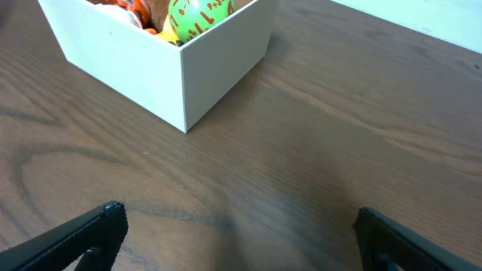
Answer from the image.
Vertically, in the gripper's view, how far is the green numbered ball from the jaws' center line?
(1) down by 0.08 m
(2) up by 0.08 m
(2)

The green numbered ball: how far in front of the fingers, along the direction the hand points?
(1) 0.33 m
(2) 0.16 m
(2)

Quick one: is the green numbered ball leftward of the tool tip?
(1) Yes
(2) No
(1)

